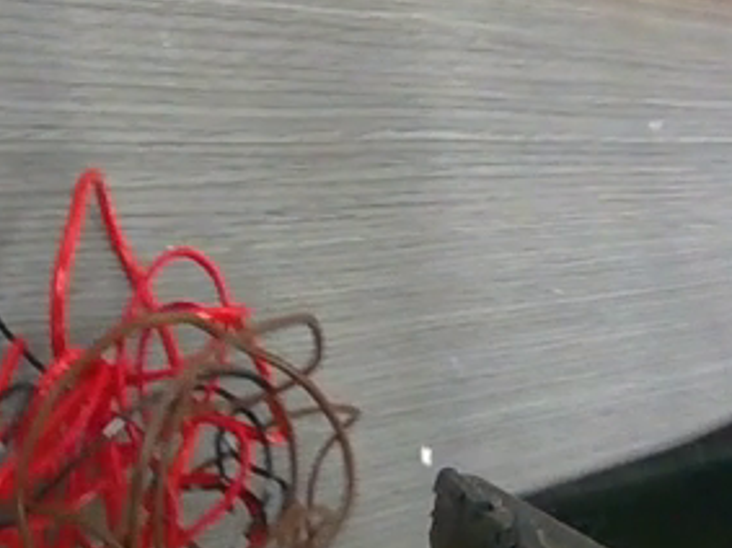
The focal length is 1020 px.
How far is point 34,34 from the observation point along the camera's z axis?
223 mm

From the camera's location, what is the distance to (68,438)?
0.568 ft

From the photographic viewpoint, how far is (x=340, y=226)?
0.277m

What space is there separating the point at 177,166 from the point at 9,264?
52 mm

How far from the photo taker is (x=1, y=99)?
21.4cm

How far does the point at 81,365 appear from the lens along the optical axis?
6.79 inches

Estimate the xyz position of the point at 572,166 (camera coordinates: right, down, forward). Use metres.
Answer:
(0.066, -0.034, 0.354)

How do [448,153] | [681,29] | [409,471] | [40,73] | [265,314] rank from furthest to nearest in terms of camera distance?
[681,29], [448,153], [409,471], [265,314], [40,73]

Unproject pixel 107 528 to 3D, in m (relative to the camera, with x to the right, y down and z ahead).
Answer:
(-0.046, 0.045, 0.173)

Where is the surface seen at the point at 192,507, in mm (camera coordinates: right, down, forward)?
(-38, 52, 220)

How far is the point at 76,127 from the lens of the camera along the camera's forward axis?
8.89 inches

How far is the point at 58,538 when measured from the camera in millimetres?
178

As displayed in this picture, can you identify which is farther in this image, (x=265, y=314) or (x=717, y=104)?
(x=717, y=104)

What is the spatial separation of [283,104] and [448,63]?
0.069m

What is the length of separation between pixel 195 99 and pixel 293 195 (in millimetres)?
36

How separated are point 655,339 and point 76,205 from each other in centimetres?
22.5

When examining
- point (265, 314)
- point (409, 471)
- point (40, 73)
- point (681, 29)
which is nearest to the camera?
point (40, 73)

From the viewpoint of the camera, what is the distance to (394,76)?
0.302m

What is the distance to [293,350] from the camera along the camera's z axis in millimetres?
257

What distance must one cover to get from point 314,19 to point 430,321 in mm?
89

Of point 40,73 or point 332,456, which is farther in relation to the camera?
point 332,456

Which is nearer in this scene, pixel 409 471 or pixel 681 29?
pixel 409 471
